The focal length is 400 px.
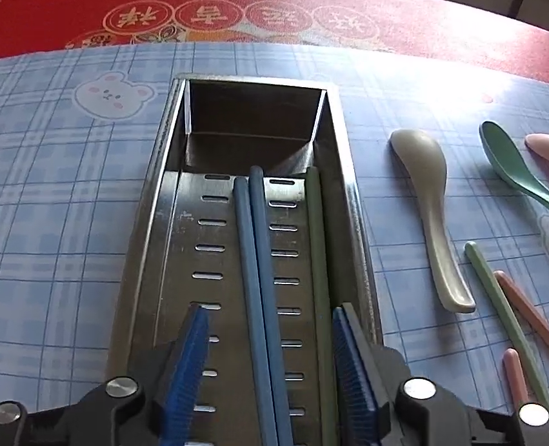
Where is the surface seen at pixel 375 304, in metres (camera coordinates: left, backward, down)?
(-0.038, -0.147, 0.031)

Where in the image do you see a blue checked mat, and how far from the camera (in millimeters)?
(12, 195), 202 millimeters

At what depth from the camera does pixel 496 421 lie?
0.070 m

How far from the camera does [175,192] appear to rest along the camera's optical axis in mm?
210

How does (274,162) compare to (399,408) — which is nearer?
(399,408)

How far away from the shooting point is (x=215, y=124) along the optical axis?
242 mm

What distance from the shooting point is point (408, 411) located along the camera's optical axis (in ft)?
0.238

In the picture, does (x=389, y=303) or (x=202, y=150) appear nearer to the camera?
(x=389, y=303)

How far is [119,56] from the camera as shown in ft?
0.971

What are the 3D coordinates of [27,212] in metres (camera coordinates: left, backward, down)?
(0.141, -0.196, -0.005)

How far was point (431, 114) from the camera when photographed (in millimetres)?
295

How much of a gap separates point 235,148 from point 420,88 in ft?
0.603

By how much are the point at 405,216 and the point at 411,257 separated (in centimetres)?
2.8

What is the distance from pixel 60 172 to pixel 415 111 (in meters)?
0.259

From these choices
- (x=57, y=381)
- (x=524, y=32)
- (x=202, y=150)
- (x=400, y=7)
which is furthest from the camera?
(x=524, y=32)

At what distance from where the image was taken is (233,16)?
0.359m

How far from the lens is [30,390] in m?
0.141

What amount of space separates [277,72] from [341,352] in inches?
9.94
